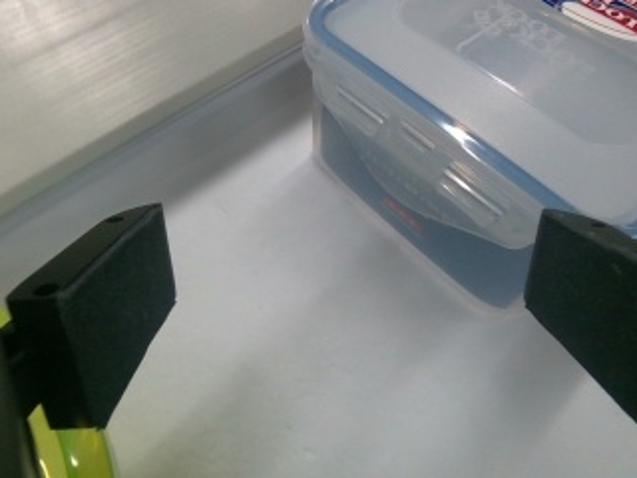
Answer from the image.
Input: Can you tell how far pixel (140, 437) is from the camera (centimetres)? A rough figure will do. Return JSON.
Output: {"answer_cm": 14}
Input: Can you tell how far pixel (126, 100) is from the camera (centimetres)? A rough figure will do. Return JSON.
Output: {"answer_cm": 19}
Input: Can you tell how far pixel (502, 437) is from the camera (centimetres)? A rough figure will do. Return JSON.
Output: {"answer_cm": 14}
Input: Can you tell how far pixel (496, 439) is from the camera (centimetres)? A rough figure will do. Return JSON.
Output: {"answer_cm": 14}
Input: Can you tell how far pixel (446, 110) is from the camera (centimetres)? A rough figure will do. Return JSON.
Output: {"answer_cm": 12}
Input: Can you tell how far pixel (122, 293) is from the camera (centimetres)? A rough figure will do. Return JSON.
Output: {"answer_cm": 8}
